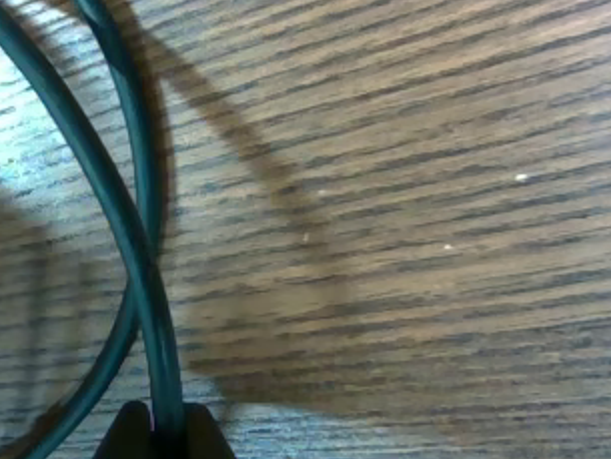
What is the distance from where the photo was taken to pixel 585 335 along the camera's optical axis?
0.095 meters

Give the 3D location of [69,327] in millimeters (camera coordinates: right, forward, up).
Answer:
(-42, 110, -17)

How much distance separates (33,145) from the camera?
0.339ft

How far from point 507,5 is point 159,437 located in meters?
0.070

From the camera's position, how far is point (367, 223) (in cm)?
9.7

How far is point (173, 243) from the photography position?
10.3cm

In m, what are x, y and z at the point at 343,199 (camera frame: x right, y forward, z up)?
(0.005, 0.096, 0.004)

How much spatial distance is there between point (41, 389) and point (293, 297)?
52 mm

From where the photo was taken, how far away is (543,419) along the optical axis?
99 millimetres

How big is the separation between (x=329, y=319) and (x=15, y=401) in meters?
0.062

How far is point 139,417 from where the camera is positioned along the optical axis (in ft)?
0.274

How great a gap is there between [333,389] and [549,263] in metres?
0.035

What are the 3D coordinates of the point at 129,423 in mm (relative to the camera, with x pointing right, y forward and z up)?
(-23, 82, -25)

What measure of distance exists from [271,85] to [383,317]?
0.037 meters

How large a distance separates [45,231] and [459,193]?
66 mm

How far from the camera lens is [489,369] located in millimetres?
98

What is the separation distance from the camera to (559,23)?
0.087 metres

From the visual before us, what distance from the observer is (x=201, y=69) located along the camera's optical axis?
0.313 feet
